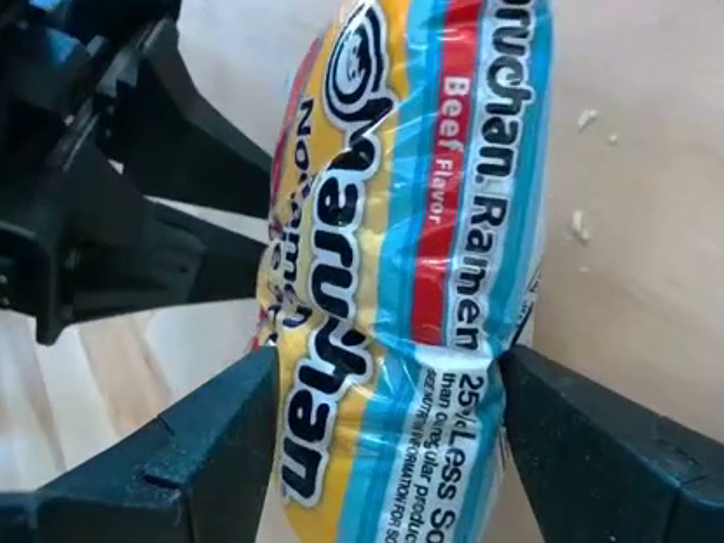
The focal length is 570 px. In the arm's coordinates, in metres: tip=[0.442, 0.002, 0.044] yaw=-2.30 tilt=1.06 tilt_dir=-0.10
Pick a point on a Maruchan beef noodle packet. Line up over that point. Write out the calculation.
Maruchan beef noodle packet: at (400, 266)
Going straight down, the gripper lands at: (403, 379)
Error right in the image ≈ 0.014 m
Error up in the image ≈ 0.014 m
Image right, in the arm's axes = (cos(yaw), sin(yaw)) = (cos(-2.30), sin(-2.30)) = (-0.666, -0.746)
Image up, in the arm's axes = (-sin(yaw), cos(yaw)) = (0.746, -0.666)
Move = error right · image right + error up · image up = 0.014 · (-0.666, -0.746) + 0.014 · (0.746, -0.666) = (0.001, -0.020) m
Target = tip + move = (0.442, 0.002) + (0.001, -0.020) = (0.443, -0.018) m
Distance to move = √(0.001² + (-0.020)²) = 0.02002 m
Lined up before moving (within 0.02 m)? 0.02002 ≥ 0.02, so no
